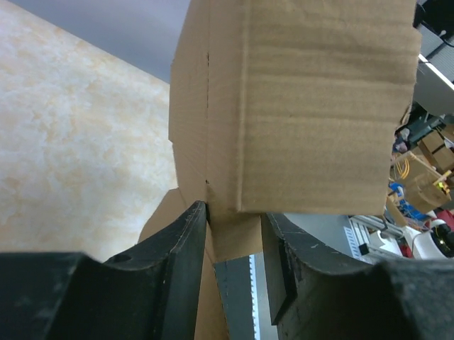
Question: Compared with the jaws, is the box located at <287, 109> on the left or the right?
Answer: Right.

